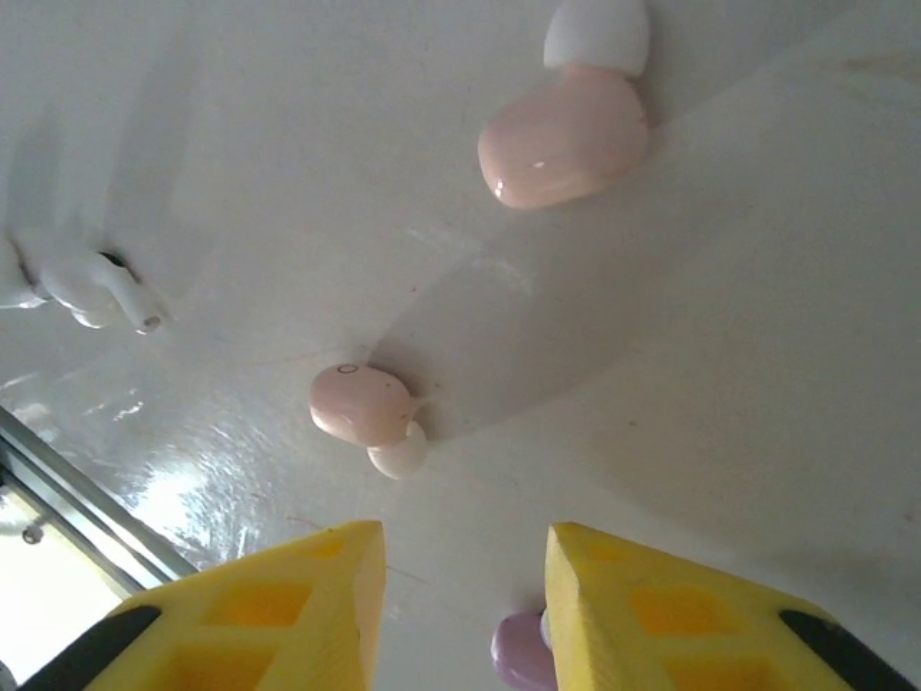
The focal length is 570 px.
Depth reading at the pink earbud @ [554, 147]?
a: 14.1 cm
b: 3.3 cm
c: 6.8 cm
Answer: c
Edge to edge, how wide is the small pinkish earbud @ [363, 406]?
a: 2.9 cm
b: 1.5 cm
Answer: b
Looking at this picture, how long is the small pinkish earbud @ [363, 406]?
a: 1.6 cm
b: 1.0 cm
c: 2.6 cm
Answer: c
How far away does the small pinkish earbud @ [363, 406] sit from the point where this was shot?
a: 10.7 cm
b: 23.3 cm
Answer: a
